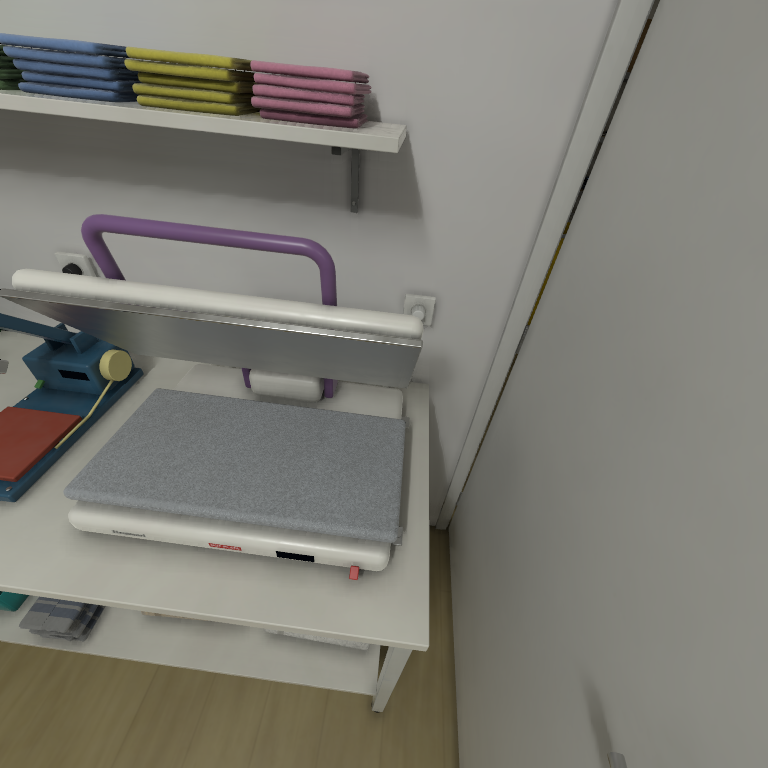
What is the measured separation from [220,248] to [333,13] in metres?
0.529

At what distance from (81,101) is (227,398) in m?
0.568

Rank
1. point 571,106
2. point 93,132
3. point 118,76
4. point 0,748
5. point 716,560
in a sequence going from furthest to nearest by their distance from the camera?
1. point 0,748
2. point 93,132
3. point 571,106
4. point 118,76
5. point 716,560

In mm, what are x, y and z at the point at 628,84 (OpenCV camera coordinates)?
(431, -528, 623)

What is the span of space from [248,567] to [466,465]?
2.907 feet

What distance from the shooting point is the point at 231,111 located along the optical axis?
0.550m

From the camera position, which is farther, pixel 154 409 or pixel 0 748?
pixel 0 748

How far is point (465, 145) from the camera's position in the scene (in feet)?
2.343

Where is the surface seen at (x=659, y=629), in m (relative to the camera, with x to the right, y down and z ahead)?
(0.323, 0.288, 0.415)

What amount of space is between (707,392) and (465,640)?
1.145 m

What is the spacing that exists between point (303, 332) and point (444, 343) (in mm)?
605

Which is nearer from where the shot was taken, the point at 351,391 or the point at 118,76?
the point at 118,76

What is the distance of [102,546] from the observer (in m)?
0.658

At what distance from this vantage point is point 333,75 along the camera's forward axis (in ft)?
1.696

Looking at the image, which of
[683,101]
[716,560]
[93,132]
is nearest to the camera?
[716,560]

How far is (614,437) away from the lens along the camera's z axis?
540mm

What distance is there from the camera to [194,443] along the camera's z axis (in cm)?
74.4

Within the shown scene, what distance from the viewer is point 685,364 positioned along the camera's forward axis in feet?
1.395

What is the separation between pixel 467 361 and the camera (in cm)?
104.9

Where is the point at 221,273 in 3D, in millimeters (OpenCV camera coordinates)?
(-435, -296, 945)

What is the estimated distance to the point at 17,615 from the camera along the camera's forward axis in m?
1.089

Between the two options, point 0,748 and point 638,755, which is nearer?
point 638,755

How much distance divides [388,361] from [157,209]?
73.4 centimetres
